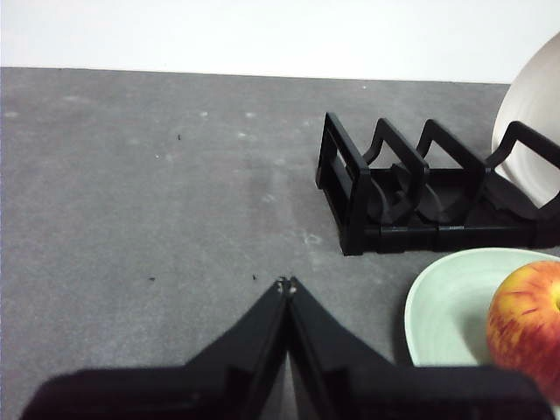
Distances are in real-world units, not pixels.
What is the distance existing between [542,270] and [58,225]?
34.3 centimetres

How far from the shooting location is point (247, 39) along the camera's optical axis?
69.4 centimetres

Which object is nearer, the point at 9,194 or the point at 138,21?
the point at 9,194

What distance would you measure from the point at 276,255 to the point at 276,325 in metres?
0.214

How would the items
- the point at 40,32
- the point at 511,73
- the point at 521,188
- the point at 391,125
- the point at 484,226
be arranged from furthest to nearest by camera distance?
the point at 511,73
the point at 40,32
the point at 521,188
the point at 391,125
the point at 484,226

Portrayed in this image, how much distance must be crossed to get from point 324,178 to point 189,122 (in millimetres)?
218

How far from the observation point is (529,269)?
0.221m

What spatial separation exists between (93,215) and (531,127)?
1.404ft

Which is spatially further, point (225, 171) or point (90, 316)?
point (225, 171)

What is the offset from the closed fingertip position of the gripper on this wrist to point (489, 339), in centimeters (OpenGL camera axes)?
(11.7, -4.8, -9.8)

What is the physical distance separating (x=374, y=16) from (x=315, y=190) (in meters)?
0.460

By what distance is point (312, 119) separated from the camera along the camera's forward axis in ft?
1.854

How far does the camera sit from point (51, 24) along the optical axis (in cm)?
63.0

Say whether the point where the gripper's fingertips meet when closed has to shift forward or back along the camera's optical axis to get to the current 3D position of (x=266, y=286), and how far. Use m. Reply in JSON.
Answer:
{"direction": "forward", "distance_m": 0.154}

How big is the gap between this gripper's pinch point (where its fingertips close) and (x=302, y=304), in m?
0.025

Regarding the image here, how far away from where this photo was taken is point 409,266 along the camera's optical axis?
0.318 m

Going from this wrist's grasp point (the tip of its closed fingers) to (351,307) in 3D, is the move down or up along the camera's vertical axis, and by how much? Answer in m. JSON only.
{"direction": "down", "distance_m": 0.041}

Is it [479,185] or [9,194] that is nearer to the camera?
[479,185]

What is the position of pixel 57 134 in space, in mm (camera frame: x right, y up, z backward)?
(-262, 87, -457)

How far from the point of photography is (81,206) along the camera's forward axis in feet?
1.138

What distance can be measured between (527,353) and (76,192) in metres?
0.365

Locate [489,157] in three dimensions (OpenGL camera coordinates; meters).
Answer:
(0.214, 0.056, -0.421)

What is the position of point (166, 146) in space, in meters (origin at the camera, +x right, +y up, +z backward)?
(-0.137, 0.073, -0.455)

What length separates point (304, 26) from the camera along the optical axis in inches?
27.49

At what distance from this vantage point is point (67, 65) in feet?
2.190

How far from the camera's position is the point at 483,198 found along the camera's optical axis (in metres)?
0.398

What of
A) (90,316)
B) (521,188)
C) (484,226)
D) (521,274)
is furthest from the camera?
(521,188)
